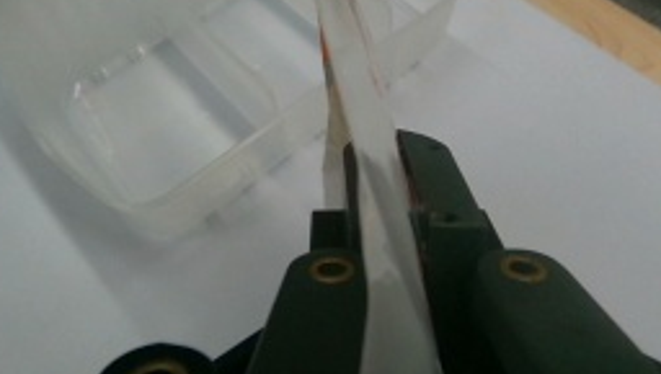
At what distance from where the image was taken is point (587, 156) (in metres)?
0.298

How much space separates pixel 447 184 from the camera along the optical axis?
0.091 m

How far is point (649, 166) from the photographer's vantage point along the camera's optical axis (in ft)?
0.961

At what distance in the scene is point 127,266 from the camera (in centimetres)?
28.3

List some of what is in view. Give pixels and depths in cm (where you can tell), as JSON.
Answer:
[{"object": "bag", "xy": [365, 132]}, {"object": "bin", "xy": [213, 32], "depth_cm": 35.5}]

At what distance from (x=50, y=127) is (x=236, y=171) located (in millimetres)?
116

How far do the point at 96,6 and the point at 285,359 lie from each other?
0.308m

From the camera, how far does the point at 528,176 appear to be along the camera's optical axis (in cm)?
29.5

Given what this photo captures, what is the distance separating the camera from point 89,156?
31.5 cm

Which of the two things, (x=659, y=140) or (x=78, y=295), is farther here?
(x=659, y=140)

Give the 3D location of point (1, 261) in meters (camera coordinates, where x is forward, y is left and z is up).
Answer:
(0.288, 0.166, -0.037)

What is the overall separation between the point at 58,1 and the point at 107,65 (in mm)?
53

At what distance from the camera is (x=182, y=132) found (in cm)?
31.8

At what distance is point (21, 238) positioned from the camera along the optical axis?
29.4cm

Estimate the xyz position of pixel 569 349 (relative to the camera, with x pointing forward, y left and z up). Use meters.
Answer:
(0.059, -0.025, -0.017)

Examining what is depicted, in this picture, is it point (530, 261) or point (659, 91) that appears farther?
point (659, 91)

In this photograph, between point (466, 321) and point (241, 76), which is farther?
point (241, 76)

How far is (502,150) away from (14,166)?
0.883 feet
